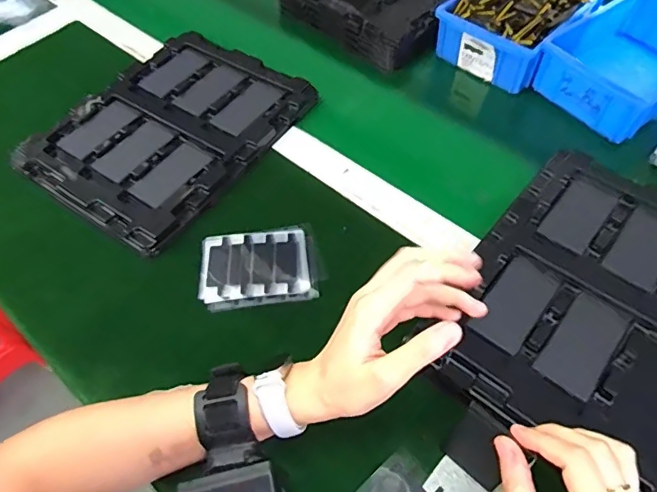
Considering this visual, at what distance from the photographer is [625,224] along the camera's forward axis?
463 millimetres

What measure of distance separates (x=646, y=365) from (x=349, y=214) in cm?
28.0

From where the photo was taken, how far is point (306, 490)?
1.240ft

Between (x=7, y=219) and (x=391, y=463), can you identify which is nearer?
(x=391, y=463)

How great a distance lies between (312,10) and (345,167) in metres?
0.262

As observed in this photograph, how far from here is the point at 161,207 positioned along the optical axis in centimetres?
51.1

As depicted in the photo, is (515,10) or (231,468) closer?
(231,468)

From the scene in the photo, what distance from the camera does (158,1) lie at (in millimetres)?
955

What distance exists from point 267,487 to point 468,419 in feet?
0.508

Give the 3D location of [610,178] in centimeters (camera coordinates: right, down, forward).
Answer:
(27.4, -6.6, 49.5)

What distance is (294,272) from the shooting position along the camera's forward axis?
0.477 meters

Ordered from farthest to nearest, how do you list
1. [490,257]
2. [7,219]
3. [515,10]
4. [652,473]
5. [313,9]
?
1. [313,9]
2. [515,10]
3. [7,219]
4. [490,257]
5. [652,473]

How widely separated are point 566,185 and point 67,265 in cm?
49.0

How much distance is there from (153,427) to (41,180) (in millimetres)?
332

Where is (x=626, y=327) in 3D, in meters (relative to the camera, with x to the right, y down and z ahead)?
(0.236, 0.065, 0.403)

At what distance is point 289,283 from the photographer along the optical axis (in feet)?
1.540

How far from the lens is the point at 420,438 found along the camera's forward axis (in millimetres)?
389

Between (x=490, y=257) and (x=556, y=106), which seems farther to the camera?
(x=556, y=106)

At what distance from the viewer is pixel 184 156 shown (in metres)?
0.547

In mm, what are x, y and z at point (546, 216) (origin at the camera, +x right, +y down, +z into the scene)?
(201, -28, 470)

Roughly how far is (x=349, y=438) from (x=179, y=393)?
136mm

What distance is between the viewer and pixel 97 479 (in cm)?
34.3

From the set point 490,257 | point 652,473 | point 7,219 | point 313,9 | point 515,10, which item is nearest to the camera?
point 652,473
